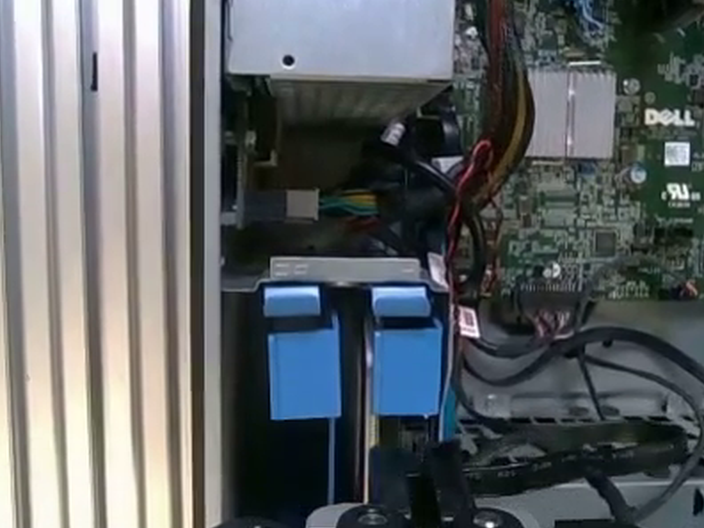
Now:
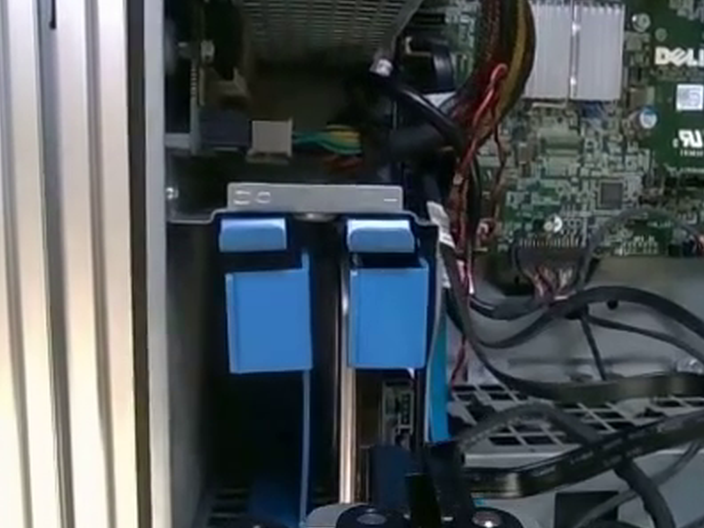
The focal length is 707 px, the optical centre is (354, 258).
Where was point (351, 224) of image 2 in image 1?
[375, 292]
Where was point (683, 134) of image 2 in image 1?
[671, 187]
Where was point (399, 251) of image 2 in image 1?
[416, 315]
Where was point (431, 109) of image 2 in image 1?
[440, 177]
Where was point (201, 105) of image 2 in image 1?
[245, 186]
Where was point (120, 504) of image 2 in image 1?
out of view
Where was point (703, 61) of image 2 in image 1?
[688, 121]
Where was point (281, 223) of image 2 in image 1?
[315, 291]
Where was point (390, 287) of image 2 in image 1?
[409, 345]
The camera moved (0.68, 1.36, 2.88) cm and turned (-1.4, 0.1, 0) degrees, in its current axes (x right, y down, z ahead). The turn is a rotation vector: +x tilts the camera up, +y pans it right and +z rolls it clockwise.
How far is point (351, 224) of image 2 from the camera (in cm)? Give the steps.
Match in image 1: (375, 292)
Lens distortion: small
With the camera's turn undone = (375, 292) rotated by (1.4, -0.1, 0) degrees = (374, 275)
Parallax in y = 275 - 224 = 51 px
Pixels from centre = 275 - 258 = 17 px
Depth = (focal length * move down - pixels from centre * move ahead) / parallax = (707 * 1.36 - 17 * 2.88) / 51 = (961.52 - 48.96) / 51 = 912.56 / 51 = 17.9 cm
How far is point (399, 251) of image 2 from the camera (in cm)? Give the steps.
Match in image 1: (416, 315)
Lens distortion: small
With the camera's turn undone = (416, 315) rotated by (1.4, -0.1, 0) degrees = (415, 298)
Parallax in y = 298 - 251 = 47 px
Pixels from centre = 298 - 258 = 40 px
Depth = (focal length * move down - pixels from centre * move ahead) / parallax = (707 * 1.36 - 40 * 2.88) / 47 = (961.52 - 115.2) / 47 = 846.32 / 47 = 18.0 cm
